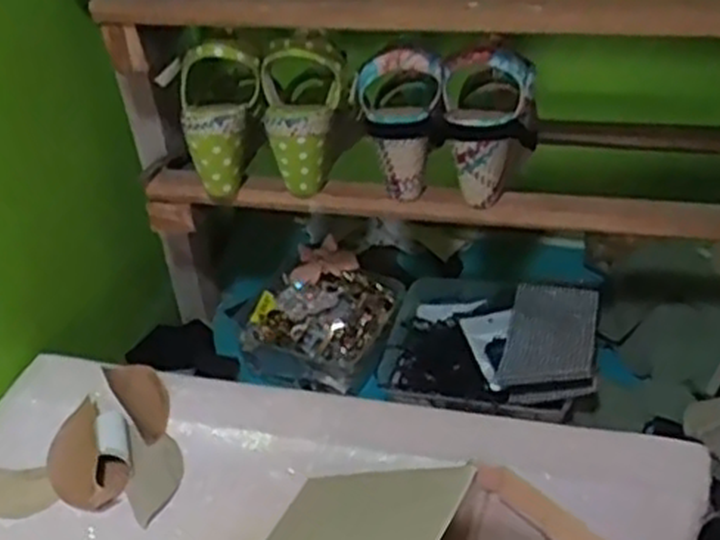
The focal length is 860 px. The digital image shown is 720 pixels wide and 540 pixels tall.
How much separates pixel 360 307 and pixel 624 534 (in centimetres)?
41.4

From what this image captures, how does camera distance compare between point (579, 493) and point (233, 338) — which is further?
point (233, 338)

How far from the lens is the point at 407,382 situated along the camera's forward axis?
2.954 feet

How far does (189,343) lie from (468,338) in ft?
1.157

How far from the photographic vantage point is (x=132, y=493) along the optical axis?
705 mm

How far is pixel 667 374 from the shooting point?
3.227 ft

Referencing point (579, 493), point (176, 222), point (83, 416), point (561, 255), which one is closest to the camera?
point (579, 493)

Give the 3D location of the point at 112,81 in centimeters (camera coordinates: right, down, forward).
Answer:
(-26.6, -20.2, 91.8)

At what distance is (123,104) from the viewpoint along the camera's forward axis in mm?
925

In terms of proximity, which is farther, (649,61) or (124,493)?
(649,61)

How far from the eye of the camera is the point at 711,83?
3.367 ft

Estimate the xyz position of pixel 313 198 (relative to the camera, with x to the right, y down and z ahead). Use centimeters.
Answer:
(-4.6, -7.1, 84.3)

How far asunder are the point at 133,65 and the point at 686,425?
650 mm

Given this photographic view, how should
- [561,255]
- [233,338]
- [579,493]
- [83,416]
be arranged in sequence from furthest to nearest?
[561,255]
[233,338]
[83,416]
[579,493]

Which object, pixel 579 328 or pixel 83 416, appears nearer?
pixel 83 416

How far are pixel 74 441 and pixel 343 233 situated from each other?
0.574m

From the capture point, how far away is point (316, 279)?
3.409 feet

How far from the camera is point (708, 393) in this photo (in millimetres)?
909

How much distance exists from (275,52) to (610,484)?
1.597 ft

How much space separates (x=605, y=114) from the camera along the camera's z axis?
117.6 cm

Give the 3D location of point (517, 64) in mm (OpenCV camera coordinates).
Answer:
(136, -178, 741)

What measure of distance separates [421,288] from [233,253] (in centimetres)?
28.7

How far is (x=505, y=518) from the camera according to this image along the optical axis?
1.885 ft
